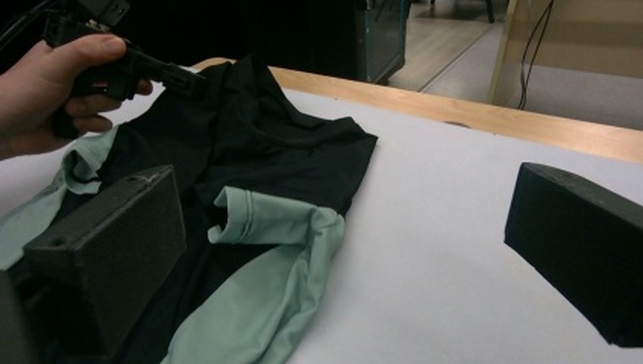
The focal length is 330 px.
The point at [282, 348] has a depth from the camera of 19.1 cm.
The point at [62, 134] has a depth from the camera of 32.1 cm.
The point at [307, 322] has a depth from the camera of 19.7 cm.
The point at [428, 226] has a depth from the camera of 25.8 cm.
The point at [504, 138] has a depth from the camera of 33.6 cm.
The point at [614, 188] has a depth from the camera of 26.4 cm.
